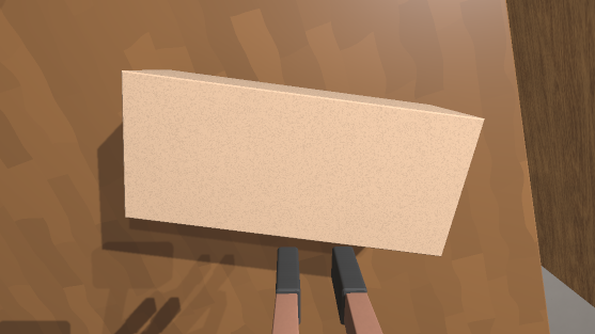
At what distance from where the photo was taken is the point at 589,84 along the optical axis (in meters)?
0.580

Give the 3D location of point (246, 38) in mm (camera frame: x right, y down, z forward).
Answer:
(-39, -98, 238)

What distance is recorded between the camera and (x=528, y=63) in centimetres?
70.7

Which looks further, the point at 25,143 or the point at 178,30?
the point at 25,143

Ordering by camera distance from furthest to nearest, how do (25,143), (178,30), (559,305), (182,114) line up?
(559,305) > (25,143) > (178,30) > (182,114)

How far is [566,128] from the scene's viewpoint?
663mm

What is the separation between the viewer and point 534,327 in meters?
0.323

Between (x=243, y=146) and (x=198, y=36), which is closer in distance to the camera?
(x=243, y=146)

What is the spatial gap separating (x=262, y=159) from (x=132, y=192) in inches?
3.31

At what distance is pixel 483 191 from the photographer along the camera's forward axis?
0.913 feet

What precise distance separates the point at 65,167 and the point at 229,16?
19.0cm

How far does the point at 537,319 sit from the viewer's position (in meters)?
0.320

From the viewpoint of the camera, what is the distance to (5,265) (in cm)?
29.4

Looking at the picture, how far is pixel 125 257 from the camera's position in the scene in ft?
0.962

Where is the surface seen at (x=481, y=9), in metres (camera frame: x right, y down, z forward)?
(0.135, -0.116, 0.235)

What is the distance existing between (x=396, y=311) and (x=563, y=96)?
610 millimetres

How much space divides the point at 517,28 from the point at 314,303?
74.8 centimetres
